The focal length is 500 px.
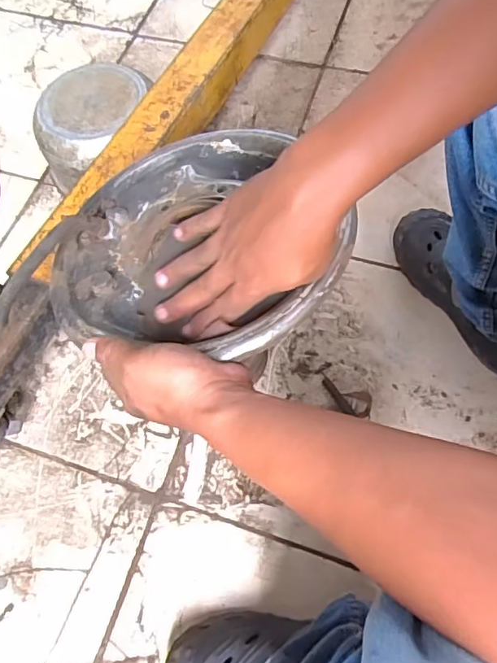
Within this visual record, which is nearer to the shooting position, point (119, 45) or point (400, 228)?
point (400, 228)

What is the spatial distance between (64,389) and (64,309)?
1.030 feet

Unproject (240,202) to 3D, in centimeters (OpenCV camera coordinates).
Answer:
(-0.5, -9.0, 33.5)

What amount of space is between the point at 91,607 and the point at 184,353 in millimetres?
428

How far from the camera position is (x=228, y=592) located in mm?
610

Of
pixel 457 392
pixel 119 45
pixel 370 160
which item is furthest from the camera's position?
pixel 119 45

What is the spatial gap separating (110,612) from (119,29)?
102.3 centimetres

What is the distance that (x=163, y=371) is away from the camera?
1.082ft

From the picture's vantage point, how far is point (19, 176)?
0.85m

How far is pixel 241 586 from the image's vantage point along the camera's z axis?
23.98 inches

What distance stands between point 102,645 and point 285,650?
0.830 ft

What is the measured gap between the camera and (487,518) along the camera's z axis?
20.5cm

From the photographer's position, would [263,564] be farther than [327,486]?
Yes

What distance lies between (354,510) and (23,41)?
1.11 m

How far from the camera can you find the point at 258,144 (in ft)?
1.56

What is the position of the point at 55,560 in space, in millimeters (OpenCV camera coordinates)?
(-229, 270, 631)

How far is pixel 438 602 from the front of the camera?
0.20m

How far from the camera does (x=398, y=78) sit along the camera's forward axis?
0.870 ft

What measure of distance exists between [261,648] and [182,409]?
1.085 ft

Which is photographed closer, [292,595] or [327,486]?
[327,486]

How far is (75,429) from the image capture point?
686mm

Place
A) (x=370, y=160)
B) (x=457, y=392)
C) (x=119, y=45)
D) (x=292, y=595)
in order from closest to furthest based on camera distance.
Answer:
1. (x=370, y=160)
2. (x=292, y=595)
3. (x=457, y=392)
4. (x=119, y=45)

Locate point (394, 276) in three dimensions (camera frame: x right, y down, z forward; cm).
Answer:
(22.2, -8.8, 74.1)
